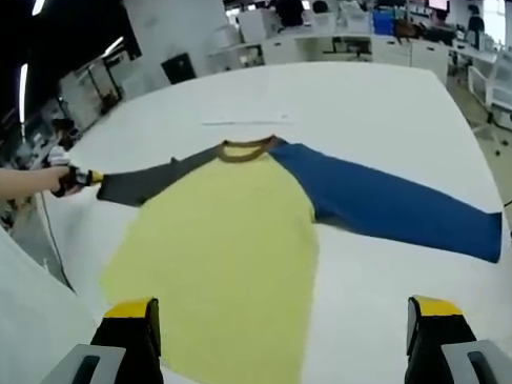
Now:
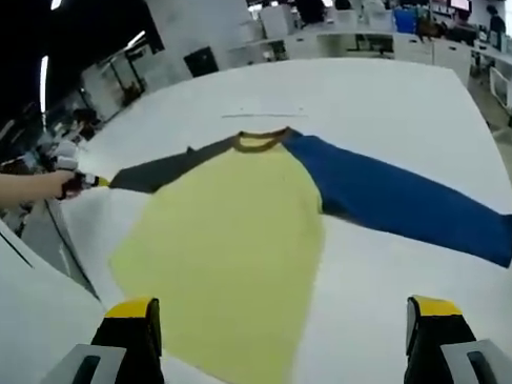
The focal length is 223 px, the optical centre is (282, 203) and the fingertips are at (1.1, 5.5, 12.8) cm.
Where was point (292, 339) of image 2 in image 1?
[294, 348]
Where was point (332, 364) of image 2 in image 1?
[337, 369]
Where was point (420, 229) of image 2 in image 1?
[411, 233]
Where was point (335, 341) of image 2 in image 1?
[338, 347]
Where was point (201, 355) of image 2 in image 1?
[203, 369]
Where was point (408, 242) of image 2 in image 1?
[400, 245]
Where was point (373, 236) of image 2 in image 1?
[366, 241]
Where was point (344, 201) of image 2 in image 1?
[335, 209]
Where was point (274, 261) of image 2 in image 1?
[271, 272]
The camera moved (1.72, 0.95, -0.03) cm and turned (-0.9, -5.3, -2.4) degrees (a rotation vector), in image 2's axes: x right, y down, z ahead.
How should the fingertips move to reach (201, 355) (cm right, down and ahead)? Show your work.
Match in image 1: (203, 369)
Lens distortion: too large to triangulate
Depth by eye ≈ 20.1 cm
Right of the camera ≈ -9.4 cm
Down from the camera ≈ 17.4 cm
Offset = (right, down, depth) - fingertips = (-9.4, 17.4, 20.1) - (1.1, 5.5, 12.8) = (-10.5, 11.9, 7.3) cm
Would closing now pinch that exact spot? no
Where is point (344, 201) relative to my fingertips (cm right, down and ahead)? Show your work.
Match in image 1: (335, 209)
Lens distortion: small
With the camera's turn undone = (335, 209) rotated by (0.9, 5.3, 2.4) degrees = (357, 208)
Shift in x = 357 - 344 = 13 px
Pixels from centre = 357 - 282 = 75 px
Depth = (focal length × move right - pixels from centre × move ahead) / shift = (223 × 1.72 - 75 × (-0.03)) / 13 = (383.56 - (-2.25)) / 13 = 385.81 / 13 = 29.7 cm
Right of the camera = (x - centre x) × depth / focal length = (344 - 282) × 29.7 / 223 = 8.3 cm
Down from the camera = (y - centre y) × depth / focal length = (201 - 203) × 29.7 / 223 = -0.3 cm
Offset = (right, down, depth) - fingertips = (8.3, -0.3, 29.7) - (1.1, 5.5, 12.8) = (7.2, -5.8, 16.9) cm
Would closing now pinch that exact spot? no
